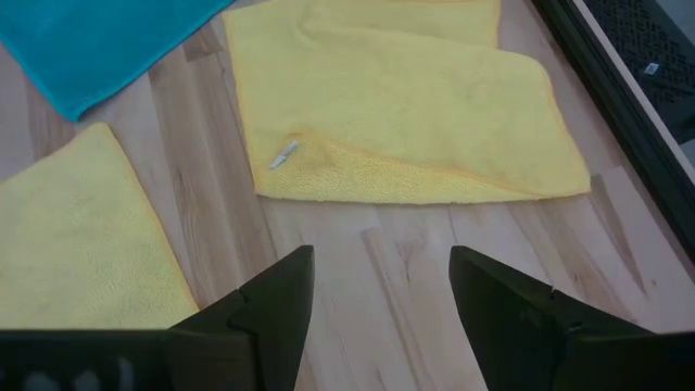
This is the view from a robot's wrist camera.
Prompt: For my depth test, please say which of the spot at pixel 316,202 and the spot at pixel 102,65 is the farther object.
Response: spot at pixel 102,65

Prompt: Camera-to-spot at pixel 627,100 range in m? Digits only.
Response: 0.308

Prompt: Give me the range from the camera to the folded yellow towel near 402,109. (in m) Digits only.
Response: 0.339

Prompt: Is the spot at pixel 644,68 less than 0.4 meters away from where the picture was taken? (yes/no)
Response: No

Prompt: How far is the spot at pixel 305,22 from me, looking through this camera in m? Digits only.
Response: 0.372

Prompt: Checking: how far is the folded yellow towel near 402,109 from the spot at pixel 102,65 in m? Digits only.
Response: 0.323

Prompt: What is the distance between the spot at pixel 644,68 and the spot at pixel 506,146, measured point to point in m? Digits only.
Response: 0.507

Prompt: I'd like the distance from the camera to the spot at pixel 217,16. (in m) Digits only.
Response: 0.384

